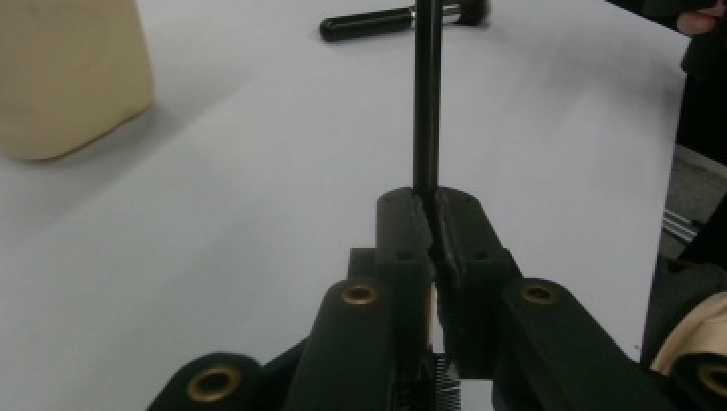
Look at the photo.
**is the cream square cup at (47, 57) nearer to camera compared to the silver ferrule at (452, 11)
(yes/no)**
yes

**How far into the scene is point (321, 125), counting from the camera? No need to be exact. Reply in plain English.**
About 28 cm.

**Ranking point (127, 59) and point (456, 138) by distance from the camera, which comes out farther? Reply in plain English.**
I'd go with point (456, 138).

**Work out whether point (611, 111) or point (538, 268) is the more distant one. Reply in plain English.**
It's point (611, 111).

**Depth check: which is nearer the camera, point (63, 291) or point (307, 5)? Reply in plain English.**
It looks like point (63, 291) is nearer.

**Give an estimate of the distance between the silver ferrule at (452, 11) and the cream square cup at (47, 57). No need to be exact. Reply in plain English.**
30 cm or so.

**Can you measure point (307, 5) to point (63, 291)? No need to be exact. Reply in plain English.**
They're about 28 cm apart.

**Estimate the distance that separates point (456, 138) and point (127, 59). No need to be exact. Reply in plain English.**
Around 20 cm.

